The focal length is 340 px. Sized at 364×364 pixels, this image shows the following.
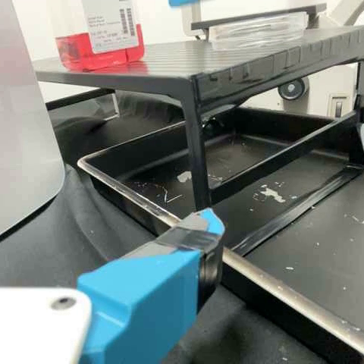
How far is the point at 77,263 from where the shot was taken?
0.312 metres

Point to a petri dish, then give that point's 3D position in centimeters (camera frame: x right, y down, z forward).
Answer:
(258, 28), at (6.8, -13.6, 30.8)

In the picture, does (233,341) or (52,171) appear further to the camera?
(52,171)

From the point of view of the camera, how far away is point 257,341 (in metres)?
0.223

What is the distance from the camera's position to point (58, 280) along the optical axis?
298mm

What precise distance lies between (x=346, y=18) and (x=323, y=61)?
295 millimetres

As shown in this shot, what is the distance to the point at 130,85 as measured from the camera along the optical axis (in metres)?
0.267

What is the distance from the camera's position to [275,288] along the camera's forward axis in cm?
19.9

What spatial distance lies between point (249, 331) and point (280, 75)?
0.185 metres

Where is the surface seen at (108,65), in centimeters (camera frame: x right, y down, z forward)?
(-7.6, -12.0, 34.8)

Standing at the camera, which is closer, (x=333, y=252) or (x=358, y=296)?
(x=358, y=296)

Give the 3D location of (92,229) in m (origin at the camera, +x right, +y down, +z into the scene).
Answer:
(-0.085, 0.045, 0.321)

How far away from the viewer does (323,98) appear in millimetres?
559

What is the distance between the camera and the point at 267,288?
0.202m

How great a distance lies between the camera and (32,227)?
1.266 ft

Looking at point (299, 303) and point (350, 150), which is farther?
point (350, 150)

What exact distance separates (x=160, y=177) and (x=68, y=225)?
0.495 ft

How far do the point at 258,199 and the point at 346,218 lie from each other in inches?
3.48
